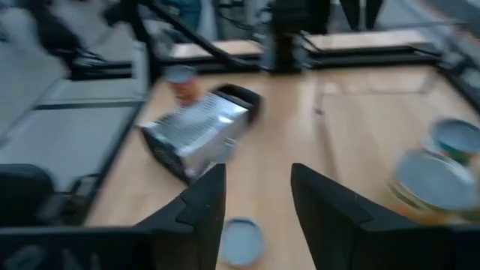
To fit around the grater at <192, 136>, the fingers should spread 5 inches.
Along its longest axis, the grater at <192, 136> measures 9 inches.
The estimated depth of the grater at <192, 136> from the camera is 16 inches.
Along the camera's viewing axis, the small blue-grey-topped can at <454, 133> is 13 inches out.
